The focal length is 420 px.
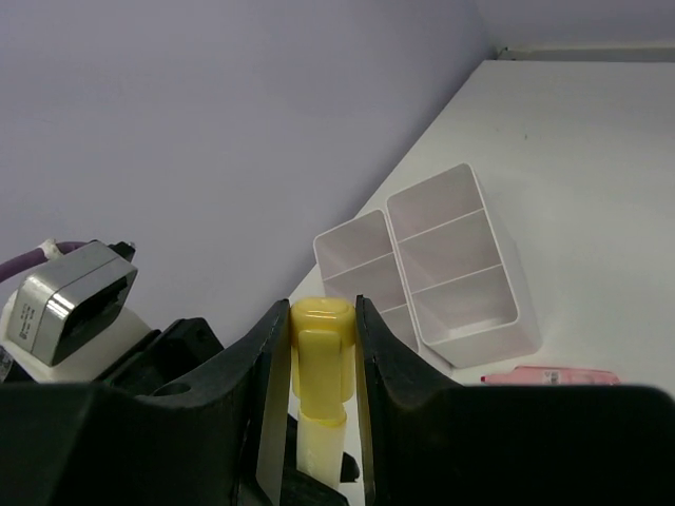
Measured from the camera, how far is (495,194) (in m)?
0.530

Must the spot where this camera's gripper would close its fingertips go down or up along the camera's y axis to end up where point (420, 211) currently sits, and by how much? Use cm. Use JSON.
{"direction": "up", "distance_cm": 6.7}

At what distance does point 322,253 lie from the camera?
479 mm

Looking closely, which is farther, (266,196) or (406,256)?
(266,196)

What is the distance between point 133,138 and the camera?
0.502m

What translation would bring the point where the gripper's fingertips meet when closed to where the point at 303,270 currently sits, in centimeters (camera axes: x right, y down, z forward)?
(-5.6, 0.5, 55.0)

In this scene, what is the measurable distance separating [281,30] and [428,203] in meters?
0.310

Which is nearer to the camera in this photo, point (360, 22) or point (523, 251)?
point (523, 251)

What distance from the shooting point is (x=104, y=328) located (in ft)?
0.657

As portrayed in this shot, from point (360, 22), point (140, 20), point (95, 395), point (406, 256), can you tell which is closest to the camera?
point (95, 395)

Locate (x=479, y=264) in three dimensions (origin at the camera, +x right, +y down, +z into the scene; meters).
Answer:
(0.149, 0.009, 0.445)

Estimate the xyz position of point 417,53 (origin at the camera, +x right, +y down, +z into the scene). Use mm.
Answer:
(122, -319, 652)

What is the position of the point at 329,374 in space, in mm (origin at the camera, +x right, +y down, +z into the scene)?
(-4, 42, 146)

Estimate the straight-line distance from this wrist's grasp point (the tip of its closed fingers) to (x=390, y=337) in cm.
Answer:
4.7

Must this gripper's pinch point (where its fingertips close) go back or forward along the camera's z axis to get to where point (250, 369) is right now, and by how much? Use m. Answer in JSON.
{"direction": "back", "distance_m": 0.063}

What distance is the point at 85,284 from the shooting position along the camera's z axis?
0.556 feet

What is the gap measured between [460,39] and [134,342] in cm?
68.7

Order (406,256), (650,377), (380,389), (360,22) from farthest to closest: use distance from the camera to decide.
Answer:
(360,22) → (406,256) → (650,377) → (380,389)

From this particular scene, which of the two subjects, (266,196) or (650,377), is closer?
(650,377)

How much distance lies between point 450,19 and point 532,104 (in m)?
0.207

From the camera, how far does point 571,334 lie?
386mm

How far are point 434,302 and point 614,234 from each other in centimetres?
19.2

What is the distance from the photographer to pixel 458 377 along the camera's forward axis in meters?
0.431

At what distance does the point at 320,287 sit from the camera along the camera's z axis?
0.639 m

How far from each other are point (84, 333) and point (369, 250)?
33.6 centimetres

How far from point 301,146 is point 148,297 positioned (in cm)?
30.9

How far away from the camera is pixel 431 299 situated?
0.413 metres
